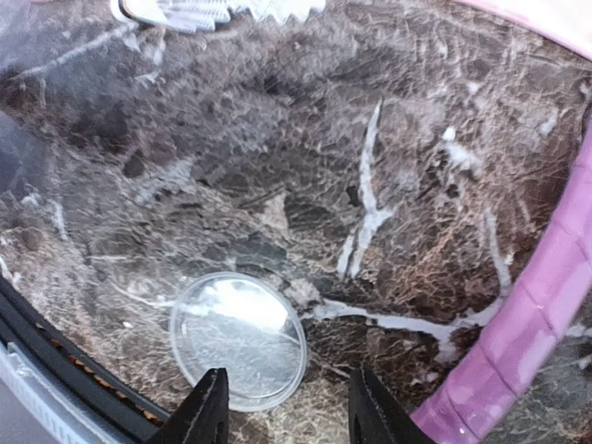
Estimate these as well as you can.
| lens-to-pixel [234, 401] distance | 13.7 cm. |
| can see the black rail | Yes. |
| greater camera distance (pixel [48, 131], pixel [203, 95]) | Pixel [48, 131]. |
